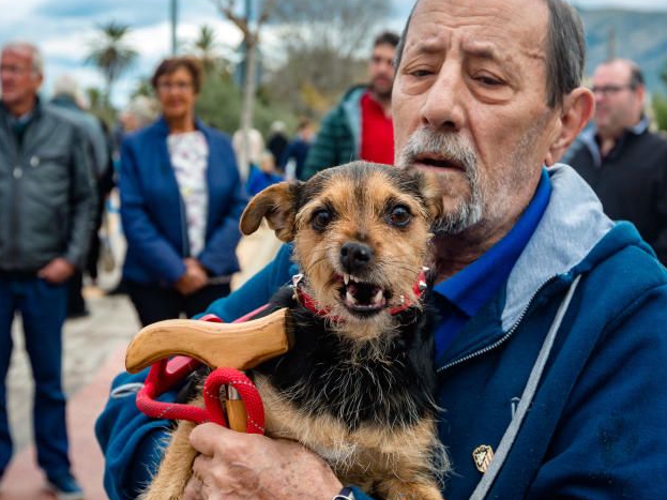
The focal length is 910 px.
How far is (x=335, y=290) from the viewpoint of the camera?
6.38 ft

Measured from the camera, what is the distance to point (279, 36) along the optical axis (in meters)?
45.9

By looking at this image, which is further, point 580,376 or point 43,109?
point 43,109

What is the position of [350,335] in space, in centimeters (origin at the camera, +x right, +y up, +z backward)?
(4, -18, -196)

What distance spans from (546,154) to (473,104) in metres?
0.30

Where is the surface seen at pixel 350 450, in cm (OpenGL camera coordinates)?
(4, -41, -188)

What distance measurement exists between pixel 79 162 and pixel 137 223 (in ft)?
1.63

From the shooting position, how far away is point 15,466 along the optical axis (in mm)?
6073

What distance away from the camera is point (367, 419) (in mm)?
1894

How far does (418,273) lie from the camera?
6.51 ft

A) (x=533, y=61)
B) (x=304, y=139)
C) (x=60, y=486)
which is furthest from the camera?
(x=304, y=139)

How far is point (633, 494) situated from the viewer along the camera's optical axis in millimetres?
1690

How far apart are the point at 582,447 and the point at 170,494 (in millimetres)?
894

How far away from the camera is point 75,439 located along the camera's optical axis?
6621 mm

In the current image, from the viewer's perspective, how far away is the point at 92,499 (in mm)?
5535

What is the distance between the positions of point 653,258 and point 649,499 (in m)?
0.53

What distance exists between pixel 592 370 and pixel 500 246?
0.37 m

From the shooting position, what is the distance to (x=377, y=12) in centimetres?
4994

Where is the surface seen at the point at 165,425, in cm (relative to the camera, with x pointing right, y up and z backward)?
(-40, -42, -222)

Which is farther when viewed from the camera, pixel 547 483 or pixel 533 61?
pixel 533 61

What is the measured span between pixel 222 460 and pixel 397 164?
845 mm

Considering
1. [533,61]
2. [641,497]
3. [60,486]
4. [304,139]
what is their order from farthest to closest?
[304,139]
[60,486]
[533,61]
[641,497]

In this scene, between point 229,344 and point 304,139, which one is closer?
point 229,344
